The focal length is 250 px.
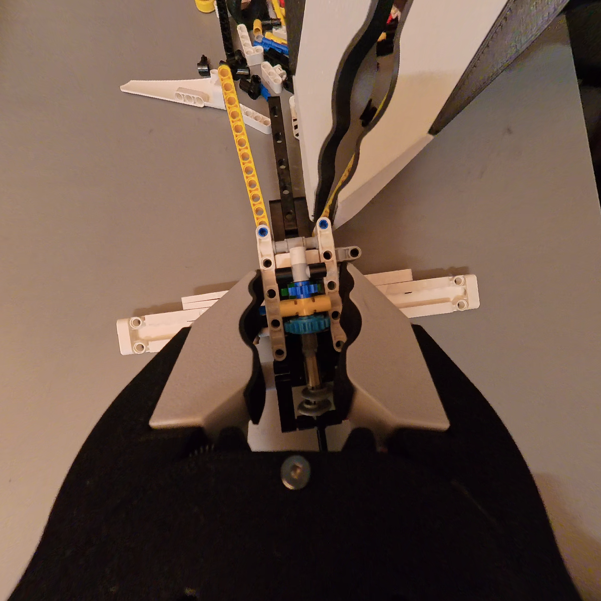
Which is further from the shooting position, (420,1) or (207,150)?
(207,150)

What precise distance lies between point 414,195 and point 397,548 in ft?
0.667

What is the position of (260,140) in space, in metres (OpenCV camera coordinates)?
(-0.031, -0.125, 0.196)

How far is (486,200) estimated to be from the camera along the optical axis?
190mm

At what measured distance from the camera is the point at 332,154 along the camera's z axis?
0.404 ft

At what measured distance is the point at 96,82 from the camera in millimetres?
201

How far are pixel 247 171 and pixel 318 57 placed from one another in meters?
0.066

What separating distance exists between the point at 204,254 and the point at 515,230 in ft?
0.749

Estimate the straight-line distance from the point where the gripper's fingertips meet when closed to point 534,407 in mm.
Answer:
176

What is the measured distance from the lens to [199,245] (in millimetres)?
181

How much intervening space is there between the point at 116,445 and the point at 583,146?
336mm

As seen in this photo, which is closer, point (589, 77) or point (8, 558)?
point (8, 558)

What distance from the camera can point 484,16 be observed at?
0.073m

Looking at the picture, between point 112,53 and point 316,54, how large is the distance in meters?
0.221

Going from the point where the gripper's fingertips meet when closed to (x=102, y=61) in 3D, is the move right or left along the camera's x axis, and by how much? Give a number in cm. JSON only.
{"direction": "left", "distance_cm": 16.0}

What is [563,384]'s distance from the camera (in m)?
0.168

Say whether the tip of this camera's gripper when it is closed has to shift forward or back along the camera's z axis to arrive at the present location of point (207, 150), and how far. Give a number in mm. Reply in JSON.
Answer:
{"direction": "forward", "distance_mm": 41}

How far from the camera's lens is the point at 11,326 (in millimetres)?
169

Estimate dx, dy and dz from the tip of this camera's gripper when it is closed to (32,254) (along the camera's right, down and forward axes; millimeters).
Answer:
(-189, -18, 25)

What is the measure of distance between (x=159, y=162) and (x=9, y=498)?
237 mm

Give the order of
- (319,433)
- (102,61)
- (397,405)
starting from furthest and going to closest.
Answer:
(102,61) → (319,433) → (397,405)

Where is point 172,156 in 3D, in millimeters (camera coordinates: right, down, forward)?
(-97, -109, 192)

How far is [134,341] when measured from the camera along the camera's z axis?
0.162m

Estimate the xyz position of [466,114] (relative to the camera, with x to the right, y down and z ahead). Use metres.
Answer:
(0.133, -0.149, 0.202)

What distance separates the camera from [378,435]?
6.5 centimetres

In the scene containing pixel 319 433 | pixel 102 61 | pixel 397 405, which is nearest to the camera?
pixel 397 405

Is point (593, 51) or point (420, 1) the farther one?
point (593, 51)
